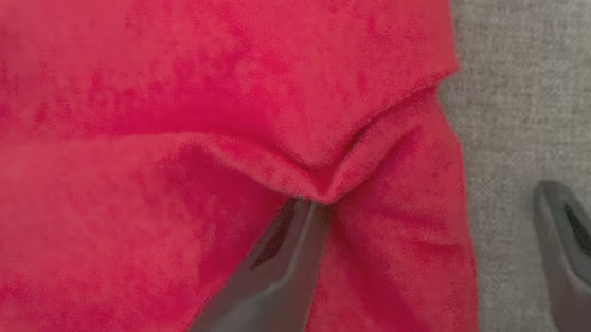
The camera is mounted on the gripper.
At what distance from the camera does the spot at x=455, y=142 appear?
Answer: approx. 9.8 cm
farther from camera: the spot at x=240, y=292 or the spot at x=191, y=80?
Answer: the spot at x=191, y=80
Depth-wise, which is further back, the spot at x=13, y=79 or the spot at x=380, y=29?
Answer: the spot at x=13, y=79
